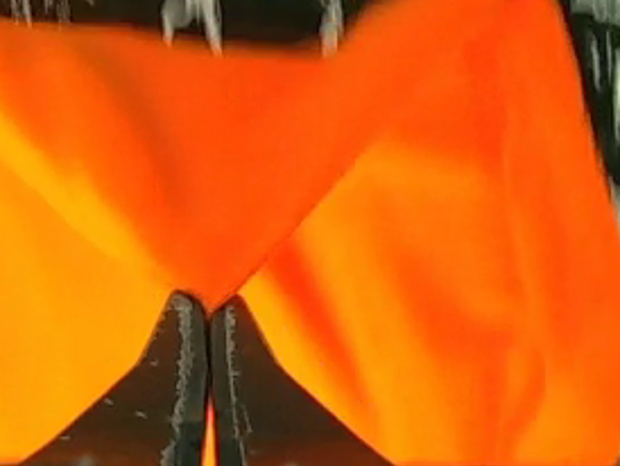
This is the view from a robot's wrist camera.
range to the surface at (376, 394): 11.9 in
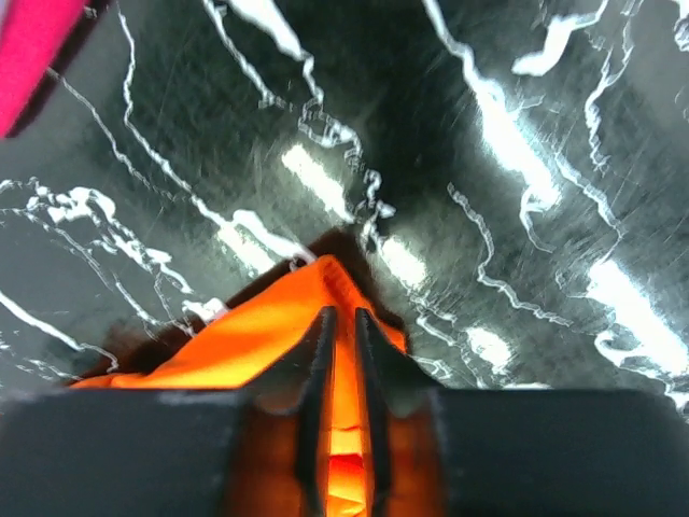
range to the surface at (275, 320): 6.6 in
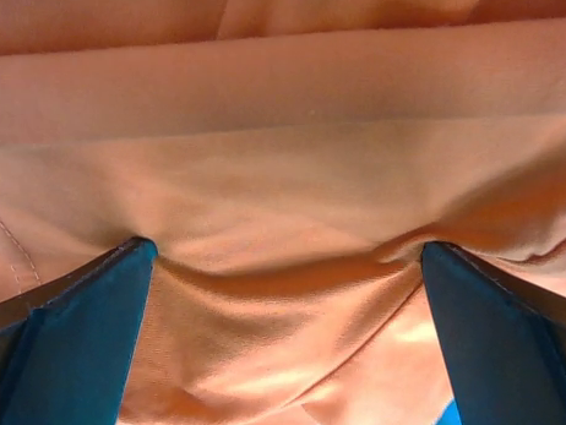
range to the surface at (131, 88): 4.1 in
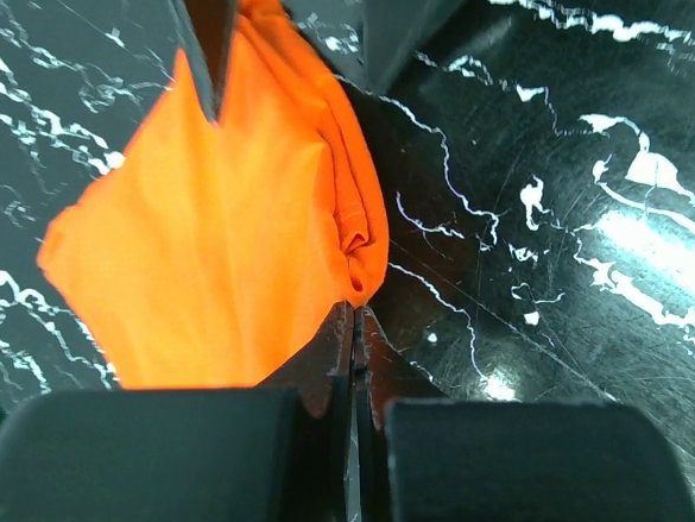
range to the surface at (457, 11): 8.6 in
